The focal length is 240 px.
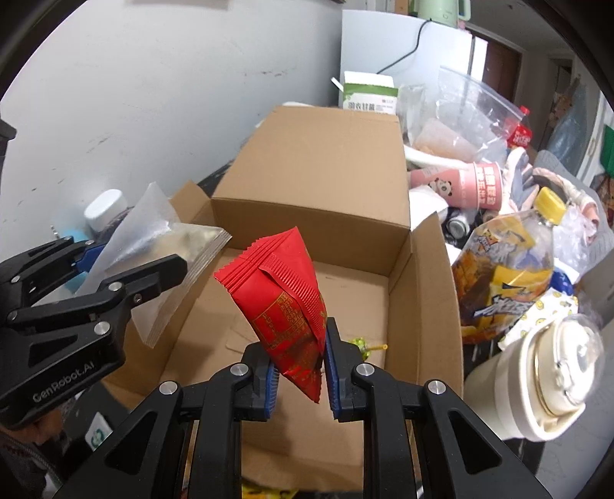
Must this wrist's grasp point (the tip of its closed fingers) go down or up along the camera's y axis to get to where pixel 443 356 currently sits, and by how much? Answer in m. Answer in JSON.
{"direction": "down", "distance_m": 0.025}

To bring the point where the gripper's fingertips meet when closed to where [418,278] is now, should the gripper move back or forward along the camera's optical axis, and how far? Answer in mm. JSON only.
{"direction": "forward", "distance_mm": 60}

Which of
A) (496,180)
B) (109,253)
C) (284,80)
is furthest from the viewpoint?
(284,80)

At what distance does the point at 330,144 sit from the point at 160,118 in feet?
1.027

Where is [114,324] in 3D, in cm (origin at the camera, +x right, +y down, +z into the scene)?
(-7.2, 2.4, 6.8)

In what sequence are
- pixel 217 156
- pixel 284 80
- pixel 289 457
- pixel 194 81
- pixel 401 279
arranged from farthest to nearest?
1. pixel 284 80
2. pixel 217 156
3. pixel 194 81
4. pixel 401 279
5. pixel 289 457

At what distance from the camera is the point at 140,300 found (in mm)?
93

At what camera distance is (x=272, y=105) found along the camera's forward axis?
1.873ft

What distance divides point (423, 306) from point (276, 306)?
142 millimetres

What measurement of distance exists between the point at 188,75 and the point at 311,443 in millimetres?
592

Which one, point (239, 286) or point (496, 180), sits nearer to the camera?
point (239, 286)

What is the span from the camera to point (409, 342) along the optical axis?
6.83 inches

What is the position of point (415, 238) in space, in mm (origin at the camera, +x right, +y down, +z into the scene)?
(114, -23, 216)

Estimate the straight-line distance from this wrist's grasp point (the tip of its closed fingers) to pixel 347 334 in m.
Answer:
0.133

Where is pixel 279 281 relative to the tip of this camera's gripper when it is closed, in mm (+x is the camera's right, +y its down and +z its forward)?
(-9, -30, -52)

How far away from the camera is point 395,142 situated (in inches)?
11.63

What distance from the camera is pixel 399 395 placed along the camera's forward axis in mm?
61

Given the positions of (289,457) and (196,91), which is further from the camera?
(196,91)

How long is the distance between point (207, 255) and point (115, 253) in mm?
64

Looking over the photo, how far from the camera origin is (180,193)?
8.82 inches

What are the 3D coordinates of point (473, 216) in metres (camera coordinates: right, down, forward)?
(0.329, -0.087, 0.361)

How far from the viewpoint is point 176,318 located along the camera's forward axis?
235 millimetres

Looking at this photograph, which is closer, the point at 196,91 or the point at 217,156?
the point at 196,91

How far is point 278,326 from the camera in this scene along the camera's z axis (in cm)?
7.6

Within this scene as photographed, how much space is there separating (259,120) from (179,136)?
26.1 cm

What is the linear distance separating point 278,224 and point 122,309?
0.211 m

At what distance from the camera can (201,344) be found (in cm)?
23.5
